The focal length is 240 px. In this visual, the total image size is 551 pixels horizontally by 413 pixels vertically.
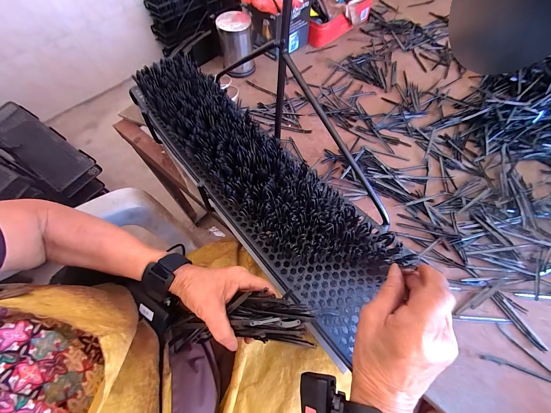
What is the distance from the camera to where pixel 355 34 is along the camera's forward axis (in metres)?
0.723

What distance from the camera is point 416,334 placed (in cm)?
15.4

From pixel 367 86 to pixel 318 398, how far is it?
646 millimetres

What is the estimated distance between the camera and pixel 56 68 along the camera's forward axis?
46.11 inches

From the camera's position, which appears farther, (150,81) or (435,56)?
(435,56)

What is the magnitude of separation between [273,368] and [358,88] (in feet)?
2.077

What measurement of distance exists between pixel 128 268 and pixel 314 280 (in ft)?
0.723

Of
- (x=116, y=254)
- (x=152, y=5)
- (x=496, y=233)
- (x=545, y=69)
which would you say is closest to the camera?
(x=116, y=254)

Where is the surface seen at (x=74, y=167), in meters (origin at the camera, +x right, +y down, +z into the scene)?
(-0.848, -0.165, 1.004)

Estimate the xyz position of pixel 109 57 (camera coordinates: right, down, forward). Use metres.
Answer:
(-0.846, -0.757, 1.210)

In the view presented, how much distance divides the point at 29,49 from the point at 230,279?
56.17 inches

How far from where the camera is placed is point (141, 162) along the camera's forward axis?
1245 millimetres

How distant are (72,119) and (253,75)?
1.165 metres

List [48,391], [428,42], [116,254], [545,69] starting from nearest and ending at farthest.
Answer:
[48,391]
[116,254]
[545,69]
[428,42]

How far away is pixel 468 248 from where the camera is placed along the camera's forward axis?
1.290 ft

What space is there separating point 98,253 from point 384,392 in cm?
31.1

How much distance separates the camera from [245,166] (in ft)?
1.053

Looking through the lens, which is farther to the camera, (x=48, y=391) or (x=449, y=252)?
(x=449, y=252)

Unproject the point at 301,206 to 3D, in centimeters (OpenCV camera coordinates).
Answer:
(3.2, 0.0, 29.2)

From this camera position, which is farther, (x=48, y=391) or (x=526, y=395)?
(x=526, y=395)

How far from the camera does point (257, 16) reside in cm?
60.8

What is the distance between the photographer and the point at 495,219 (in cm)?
41.3

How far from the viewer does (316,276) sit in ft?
0.935
